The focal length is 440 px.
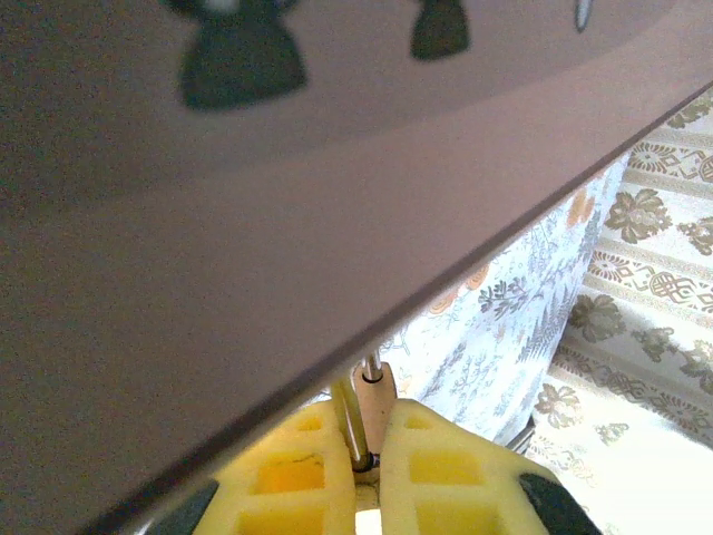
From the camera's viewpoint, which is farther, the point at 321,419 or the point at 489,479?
the point at 321,419

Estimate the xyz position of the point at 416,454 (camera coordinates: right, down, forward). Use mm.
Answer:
(9, 30, 70)

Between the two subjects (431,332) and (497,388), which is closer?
(431,332)

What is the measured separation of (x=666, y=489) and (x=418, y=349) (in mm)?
492

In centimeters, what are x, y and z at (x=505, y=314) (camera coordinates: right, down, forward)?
(12.0, 3.9, 35.9)

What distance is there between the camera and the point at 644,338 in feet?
1.764

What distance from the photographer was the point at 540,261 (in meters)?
0.380

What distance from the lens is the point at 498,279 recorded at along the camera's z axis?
320 mm

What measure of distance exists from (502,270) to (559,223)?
0.103m

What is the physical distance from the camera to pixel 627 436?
0.557 m

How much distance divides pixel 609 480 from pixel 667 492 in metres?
0.063

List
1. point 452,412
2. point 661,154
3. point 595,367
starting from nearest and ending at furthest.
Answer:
point 452,412 < point 661,154 < point 595,367

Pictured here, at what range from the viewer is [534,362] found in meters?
0.497

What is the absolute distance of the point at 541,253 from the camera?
0.375 metres

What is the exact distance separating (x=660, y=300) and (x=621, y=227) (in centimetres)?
9.9

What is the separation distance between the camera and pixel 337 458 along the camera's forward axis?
0.072m

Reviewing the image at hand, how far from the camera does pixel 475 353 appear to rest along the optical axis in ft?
1.116

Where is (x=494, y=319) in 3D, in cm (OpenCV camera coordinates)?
(10.6, 4.0, 34.3)

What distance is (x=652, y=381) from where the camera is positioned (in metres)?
0.534

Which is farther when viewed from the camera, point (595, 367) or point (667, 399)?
point (595, 367)

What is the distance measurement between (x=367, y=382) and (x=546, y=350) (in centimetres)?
48.0

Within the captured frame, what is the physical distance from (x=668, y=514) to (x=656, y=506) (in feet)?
0.044

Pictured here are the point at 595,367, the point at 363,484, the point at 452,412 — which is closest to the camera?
the point at 363,484
